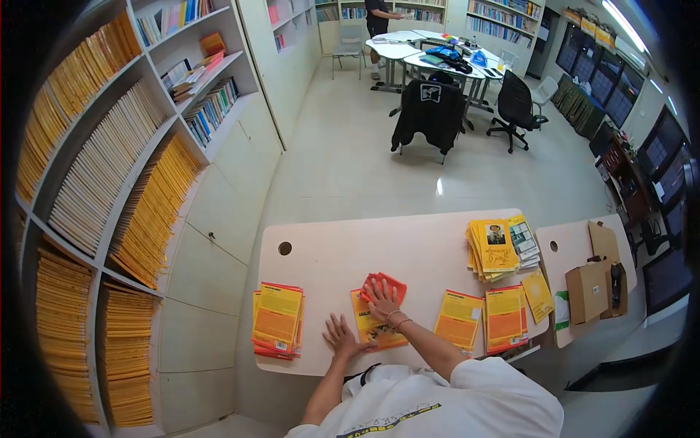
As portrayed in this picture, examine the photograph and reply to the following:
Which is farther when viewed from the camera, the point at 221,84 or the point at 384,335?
the point at 221,84

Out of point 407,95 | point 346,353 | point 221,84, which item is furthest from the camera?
point 407,95

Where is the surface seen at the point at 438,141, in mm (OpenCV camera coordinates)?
(751, -697, 1870)

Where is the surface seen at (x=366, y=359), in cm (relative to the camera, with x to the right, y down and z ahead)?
(3.3, 46.5, 62.4)

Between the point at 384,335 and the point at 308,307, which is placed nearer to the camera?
the point at 384,335

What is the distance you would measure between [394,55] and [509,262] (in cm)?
198.4

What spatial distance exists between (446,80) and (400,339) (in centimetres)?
164.1

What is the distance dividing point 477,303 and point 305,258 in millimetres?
688

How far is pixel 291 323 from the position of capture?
2.216 feet

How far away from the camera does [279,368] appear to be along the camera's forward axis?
2.102ft

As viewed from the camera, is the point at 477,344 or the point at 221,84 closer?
the point at 477,344

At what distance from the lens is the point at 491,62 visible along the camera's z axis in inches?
64.92

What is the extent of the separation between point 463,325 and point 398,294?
0.276 meters

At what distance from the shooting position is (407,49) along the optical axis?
1747mm

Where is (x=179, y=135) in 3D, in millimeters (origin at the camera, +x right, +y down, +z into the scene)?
(-976, -452, 880)

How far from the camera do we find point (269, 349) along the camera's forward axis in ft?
2.106

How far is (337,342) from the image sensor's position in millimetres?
672

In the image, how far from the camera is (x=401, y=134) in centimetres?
191.0

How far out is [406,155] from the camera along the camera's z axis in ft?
7.030

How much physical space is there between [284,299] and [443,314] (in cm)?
57.1

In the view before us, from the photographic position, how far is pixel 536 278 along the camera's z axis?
2.430ft

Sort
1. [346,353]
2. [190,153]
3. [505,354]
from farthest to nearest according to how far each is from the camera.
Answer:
[190,153], [505,354], [346,353]

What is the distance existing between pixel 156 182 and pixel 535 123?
10.941 ft
